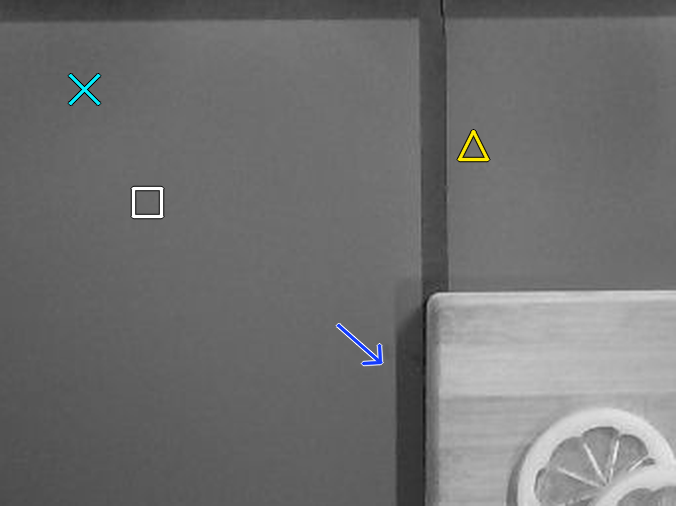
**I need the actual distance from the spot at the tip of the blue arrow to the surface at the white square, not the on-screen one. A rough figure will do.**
10 cm

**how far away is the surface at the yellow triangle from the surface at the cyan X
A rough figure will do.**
14 cm

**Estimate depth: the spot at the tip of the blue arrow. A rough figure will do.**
34 cm

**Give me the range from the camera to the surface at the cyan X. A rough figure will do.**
33 cm

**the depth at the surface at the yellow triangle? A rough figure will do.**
34 cm

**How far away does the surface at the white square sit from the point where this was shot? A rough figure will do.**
33 cm

